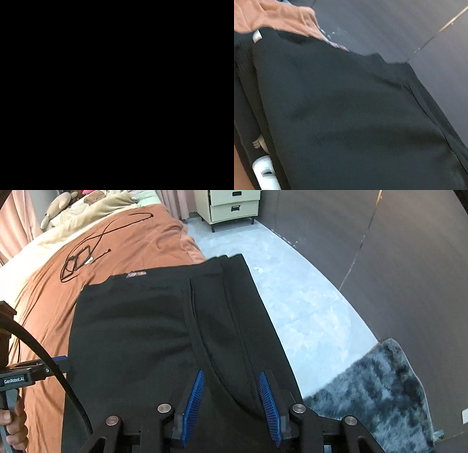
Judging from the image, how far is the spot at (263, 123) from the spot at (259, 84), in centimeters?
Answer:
About 3 centimetres, straight-line.
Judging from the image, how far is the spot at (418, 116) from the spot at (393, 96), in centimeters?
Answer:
About 4 centimetres, straight-line.
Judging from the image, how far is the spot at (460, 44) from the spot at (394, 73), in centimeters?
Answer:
About 80 centimetres, straight-line.
